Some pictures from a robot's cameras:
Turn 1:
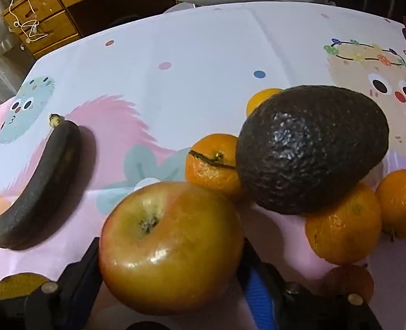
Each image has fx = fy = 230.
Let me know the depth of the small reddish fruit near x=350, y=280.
Roughly 87 mm from the viewpoint.
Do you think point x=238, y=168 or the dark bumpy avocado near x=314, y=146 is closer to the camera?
The nearer one is the dark bumpy avocado near x=314, y=146.
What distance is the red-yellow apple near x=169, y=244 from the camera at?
Somewhere near 76 mm.
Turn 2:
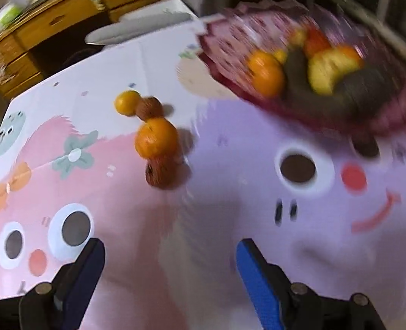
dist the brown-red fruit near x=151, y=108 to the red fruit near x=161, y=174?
About 95 mm, straight-line.
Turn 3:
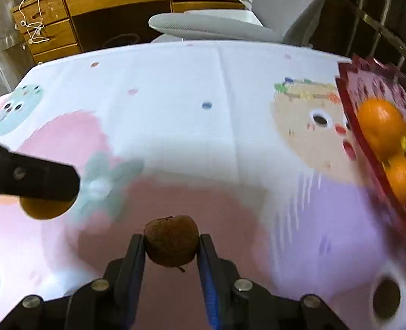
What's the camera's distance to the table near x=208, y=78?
Depth: 270 mm.
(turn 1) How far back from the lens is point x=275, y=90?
Roughly 144 mm from the viewpoint.
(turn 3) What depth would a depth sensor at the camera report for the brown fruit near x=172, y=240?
Close to 107 mm.
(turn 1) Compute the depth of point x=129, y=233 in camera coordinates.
About 85 mm from the camera.
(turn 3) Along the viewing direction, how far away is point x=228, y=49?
318 mm or so.
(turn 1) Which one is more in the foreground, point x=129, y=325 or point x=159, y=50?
Point x=129, y=325 is the nearer one.
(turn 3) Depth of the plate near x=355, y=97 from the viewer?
Close to 181 mm.
